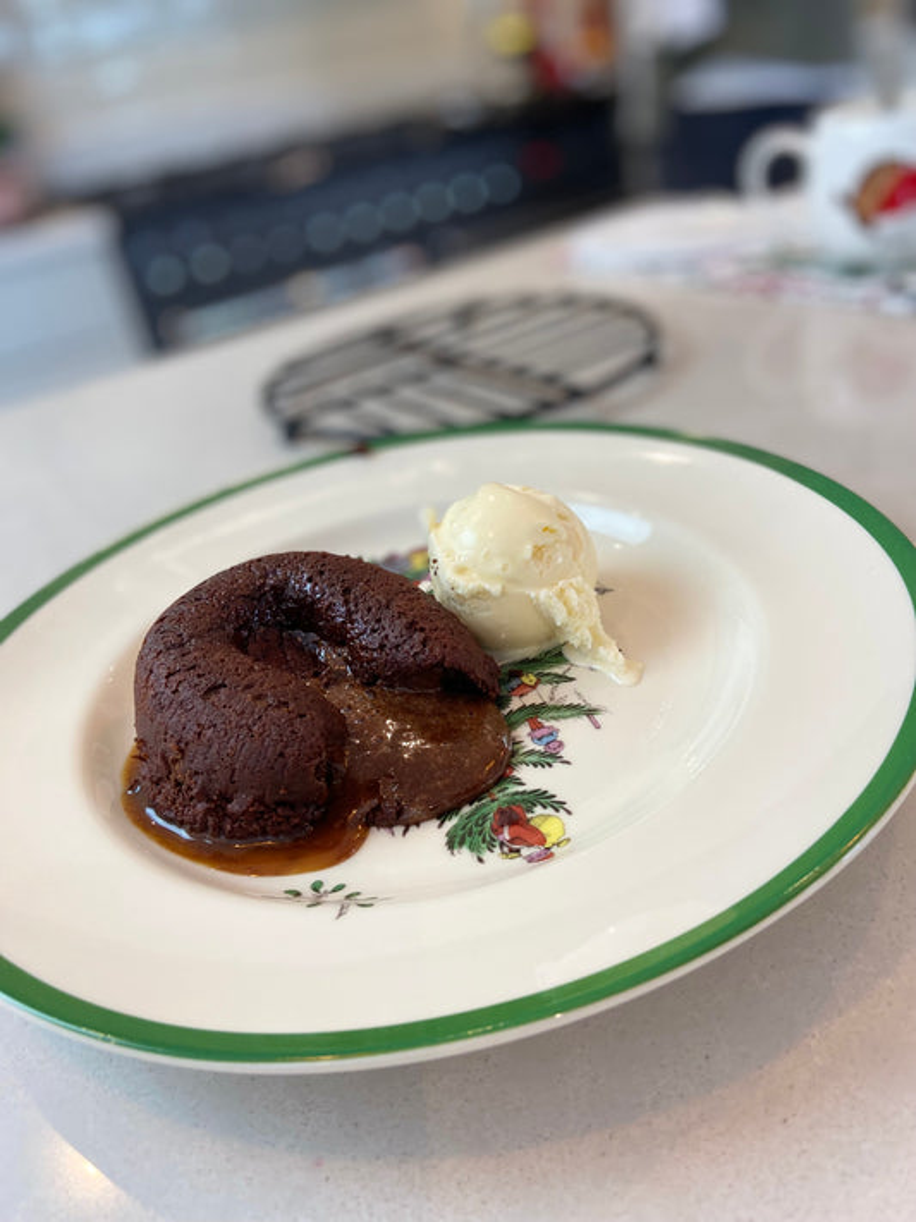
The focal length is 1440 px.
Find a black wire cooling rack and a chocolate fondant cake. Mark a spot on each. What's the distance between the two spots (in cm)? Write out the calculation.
Black wire cooling rack: pixel (463, 368), depth ~ 51.5 cm
Chocolate fondant cake: pixel (310, 700), depth ~ 31.7 cm
Difference across the image ~ 11.2 cm
Depth difference = 51.5 - 31.7 = 19.8 cm
Straight-line distance = sqrt(difference across the image**2 + depth difference**2) = sqrt(11.2**2 + 19.8**2) = 22.7 cm
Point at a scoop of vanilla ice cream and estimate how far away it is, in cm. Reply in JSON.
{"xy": [523, 578], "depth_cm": 34.6}
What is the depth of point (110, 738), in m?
0.34
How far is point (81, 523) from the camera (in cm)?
47.0
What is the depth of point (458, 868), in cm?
29.6
